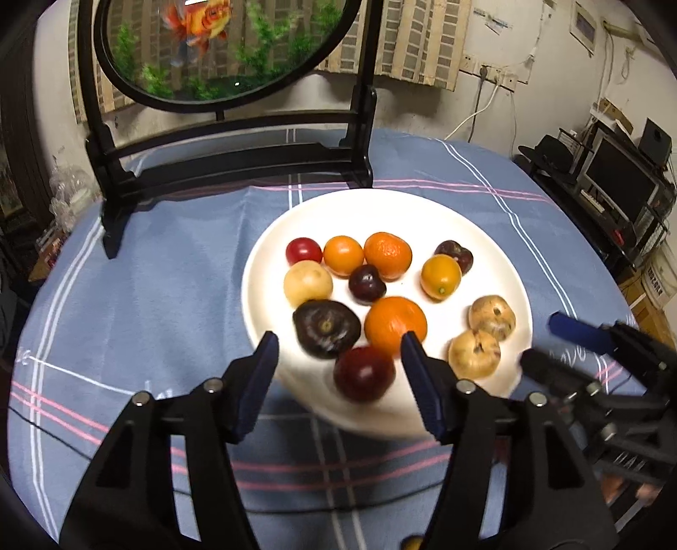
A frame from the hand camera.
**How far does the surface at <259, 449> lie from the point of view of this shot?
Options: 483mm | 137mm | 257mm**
137mm

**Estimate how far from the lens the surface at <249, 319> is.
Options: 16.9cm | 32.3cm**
16.9cm

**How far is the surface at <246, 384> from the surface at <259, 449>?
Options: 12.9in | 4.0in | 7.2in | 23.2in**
4.0in

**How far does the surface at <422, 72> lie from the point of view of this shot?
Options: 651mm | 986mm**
651mm

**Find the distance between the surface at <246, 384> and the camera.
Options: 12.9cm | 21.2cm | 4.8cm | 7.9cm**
7.9cm

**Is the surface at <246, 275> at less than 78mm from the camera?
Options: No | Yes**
No

